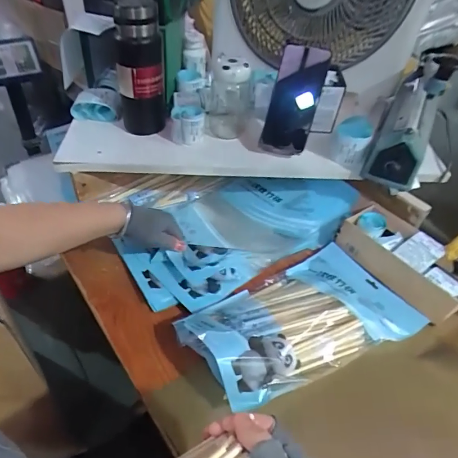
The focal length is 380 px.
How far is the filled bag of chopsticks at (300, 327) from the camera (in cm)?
54.4
